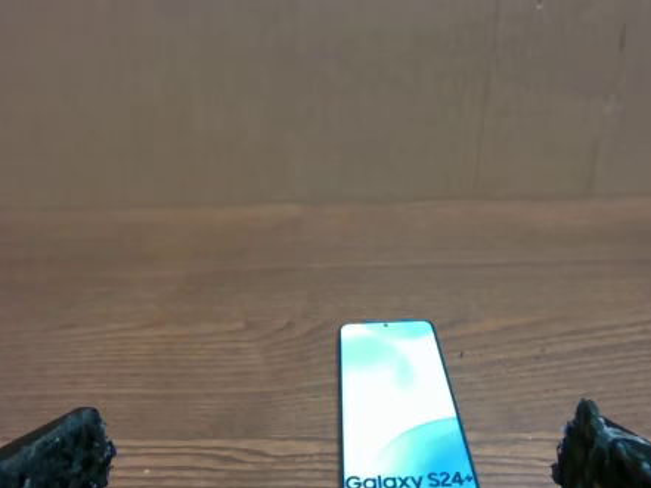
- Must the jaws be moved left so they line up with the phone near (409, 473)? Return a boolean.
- False
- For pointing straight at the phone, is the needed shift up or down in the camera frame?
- Down, in the camera frame.
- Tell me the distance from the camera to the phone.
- 26.5 centimeters, roughly.
